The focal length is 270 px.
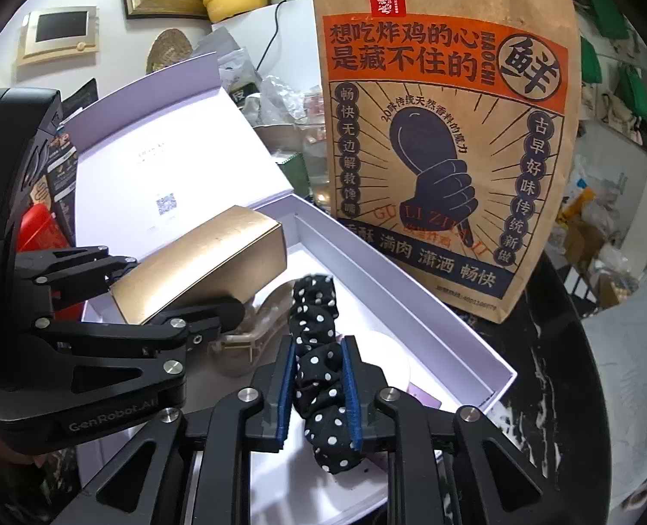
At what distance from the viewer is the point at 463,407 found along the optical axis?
0.066 meters

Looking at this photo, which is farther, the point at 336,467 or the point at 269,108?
the point at 269,108

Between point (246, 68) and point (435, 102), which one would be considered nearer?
point (435, 102)

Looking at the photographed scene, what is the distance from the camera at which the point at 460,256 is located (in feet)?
0.519

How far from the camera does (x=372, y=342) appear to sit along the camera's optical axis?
0.132 m

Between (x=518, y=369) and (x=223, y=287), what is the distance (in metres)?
0.200

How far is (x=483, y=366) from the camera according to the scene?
10.5cm

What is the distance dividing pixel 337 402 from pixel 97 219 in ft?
0.891

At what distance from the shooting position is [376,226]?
0.190m

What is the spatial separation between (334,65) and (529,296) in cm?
23.5

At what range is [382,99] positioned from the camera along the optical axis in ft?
0.431

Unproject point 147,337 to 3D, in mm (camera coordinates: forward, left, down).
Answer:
(81, 67, 28)

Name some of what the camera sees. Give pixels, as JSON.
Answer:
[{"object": "clear hair clip", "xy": [255, 324]}]

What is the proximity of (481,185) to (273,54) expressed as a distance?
34.98 inches

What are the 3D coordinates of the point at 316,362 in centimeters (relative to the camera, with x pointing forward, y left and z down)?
(9.8, 0.3, 3.9)

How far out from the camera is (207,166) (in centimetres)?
23.0

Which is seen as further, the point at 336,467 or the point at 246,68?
the point at 246,68

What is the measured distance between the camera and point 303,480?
4.28 inches
